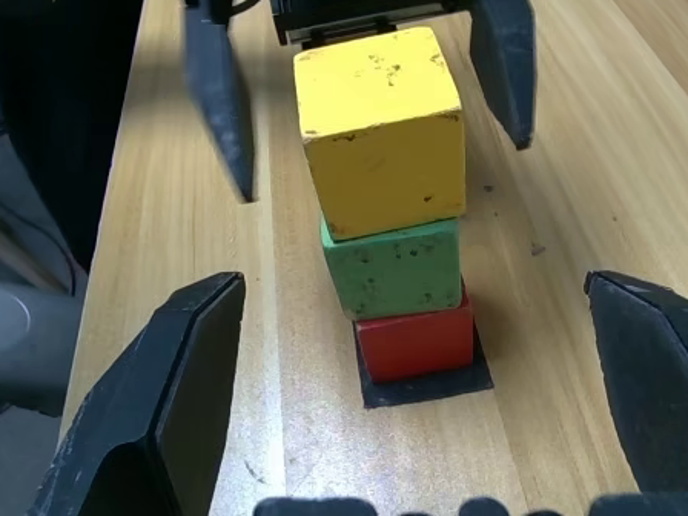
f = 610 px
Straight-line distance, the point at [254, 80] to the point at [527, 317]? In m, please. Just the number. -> 0.229
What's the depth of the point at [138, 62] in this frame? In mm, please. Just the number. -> 410
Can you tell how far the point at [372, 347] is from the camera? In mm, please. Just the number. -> 211
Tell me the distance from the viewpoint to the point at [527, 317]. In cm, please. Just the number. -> 23.8
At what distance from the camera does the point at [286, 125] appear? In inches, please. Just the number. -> 13.4
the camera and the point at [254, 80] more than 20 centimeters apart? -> yes
